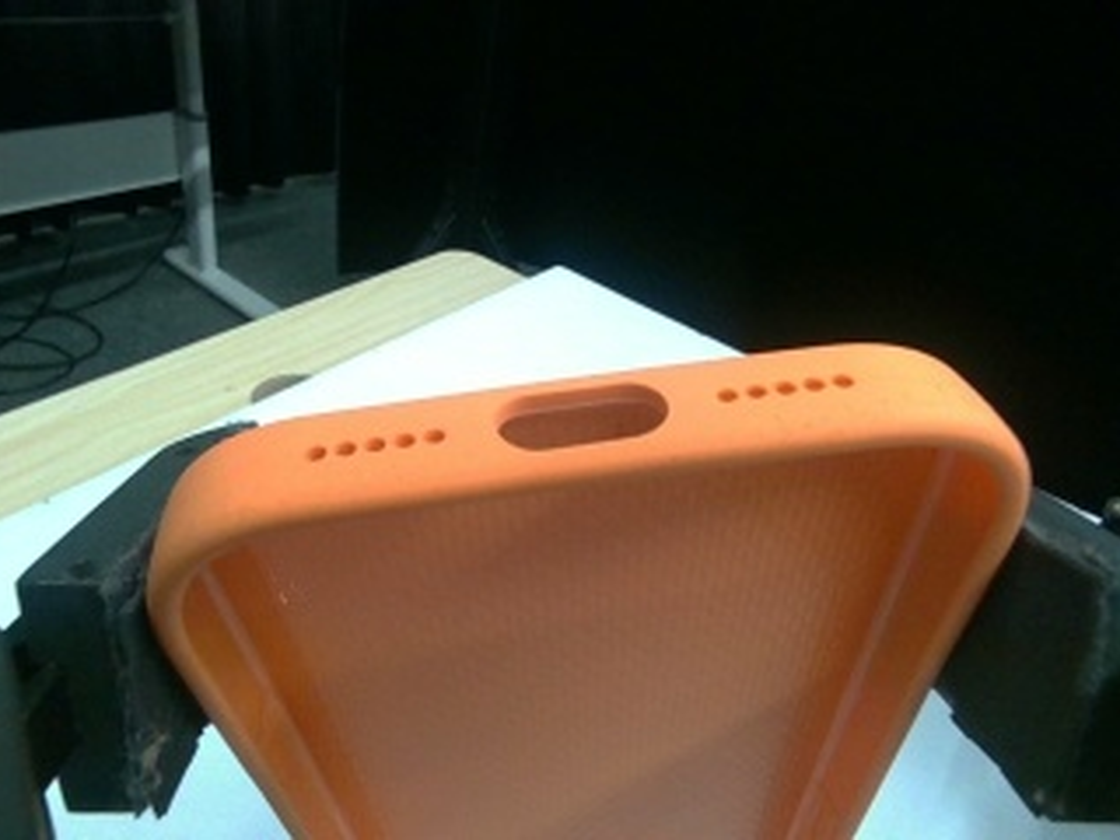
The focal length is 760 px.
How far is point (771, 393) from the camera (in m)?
0.064
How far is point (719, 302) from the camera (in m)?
1.194
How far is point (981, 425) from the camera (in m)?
0.061
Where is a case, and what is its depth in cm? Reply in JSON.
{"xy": [593, 593], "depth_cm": 7.7}
